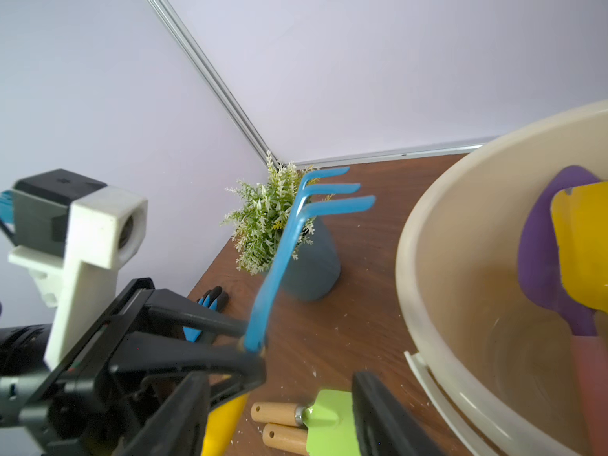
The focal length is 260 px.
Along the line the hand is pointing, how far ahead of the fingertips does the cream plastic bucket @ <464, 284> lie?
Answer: roughly 4.9 in
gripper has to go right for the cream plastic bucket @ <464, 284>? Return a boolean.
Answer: true
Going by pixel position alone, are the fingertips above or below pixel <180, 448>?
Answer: above
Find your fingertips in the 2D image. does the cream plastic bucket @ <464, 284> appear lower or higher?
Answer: higher
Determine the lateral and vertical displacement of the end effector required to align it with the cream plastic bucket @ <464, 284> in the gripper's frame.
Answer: right: 6.6 in and down: 1.9 in
